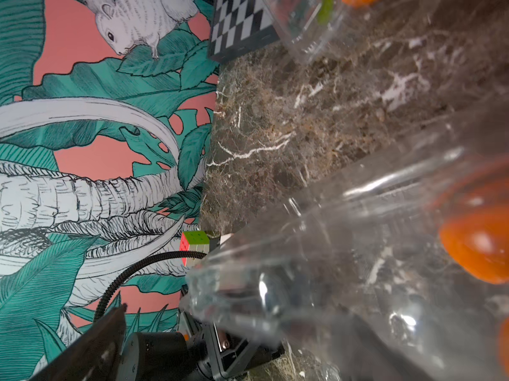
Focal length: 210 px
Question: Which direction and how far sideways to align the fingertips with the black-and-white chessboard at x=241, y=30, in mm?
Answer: Should be 20 millimetres right.

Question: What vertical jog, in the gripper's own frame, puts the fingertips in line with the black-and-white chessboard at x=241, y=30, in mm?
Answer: Shift 157 millimetres up.

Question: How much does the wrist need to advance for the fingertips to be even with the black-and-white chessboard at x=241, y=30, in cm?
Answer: 36.3 centimetres along the approach axis.

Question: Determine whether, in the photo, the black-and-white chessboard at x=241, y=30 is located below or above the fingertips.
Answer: The black-and-white chessboard at x=241, y=30 appears above the fingertips in the photo.

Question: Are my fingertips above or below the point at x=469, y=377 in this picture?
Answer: The fingertips appear above the point at x=469, y=377 in the picture.

